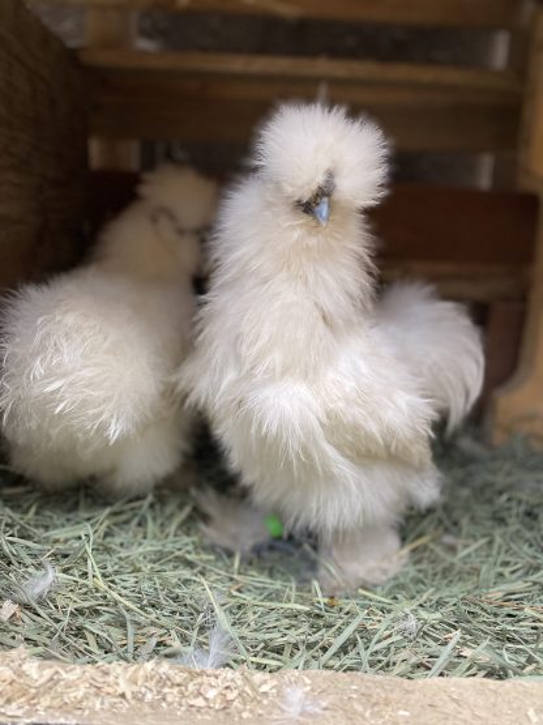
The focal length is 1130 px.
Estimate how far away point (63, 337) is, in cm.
78.2
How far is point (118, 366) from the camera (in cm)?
79.6
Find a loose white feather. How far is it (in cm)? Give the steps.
Position in the image: (34, 587)
Opposite edges: (13, 601), (55, 572)
Size in pixels = √((55 − 13)² + (601 − 572)²) = 51 px
Actual size ≈ 3.4 cm
Distance = focal length × actual size ÷ size in pixels = 1130 × 3.4 ÷ 51 = 75.3 cm
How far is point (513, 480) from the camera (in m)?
1.012
